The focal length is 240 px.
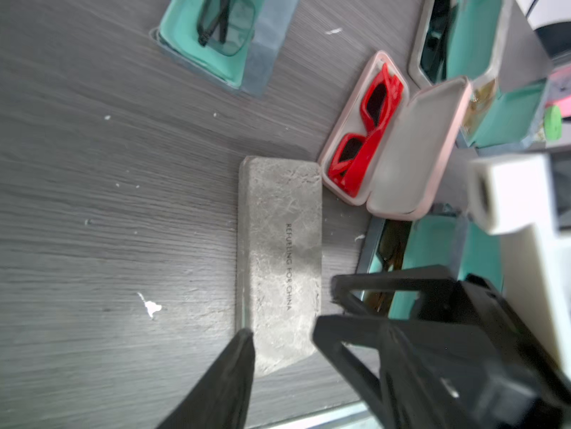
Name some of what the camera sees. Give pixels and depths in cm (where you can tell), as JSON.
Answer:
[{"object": "grey glasses case", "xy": [279, 252]}, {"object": "open pink case", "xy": [409, 156], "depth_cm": 22.9}]

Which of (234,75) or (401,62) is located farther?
(401,62)

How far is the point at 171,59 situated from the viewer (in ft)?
0.604

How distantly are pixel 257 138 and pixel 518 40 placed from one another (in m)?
0.646

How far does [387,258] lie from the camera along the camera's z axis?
269mm

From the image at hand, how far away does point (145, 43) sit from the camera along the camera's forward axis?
0.178 metres

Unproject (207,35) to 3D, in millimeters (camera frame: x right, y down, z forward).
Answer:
(-58, -127, 186)

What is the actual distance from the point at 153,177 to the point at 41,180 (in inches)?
2.22

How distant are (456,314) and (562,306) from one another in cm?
4.7

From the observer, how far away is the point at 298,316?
0.196 metres

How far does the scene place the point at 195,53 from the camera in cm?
18.6

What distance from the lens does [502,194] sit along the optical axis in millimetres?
86

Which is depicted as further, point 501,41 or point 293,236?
point 501,41

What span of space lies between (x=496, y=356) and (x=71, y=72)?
261mm

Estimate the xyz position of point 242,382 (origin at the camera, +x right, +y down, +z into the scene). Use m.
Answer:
(-0.014, 0.054, 0.086)

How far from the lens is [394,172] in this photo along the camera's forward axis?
235 mm

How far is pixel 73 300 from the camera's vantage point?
0.168 m

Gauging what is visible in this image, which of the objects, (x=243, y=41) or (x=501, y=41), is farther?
(x=501, y=41)
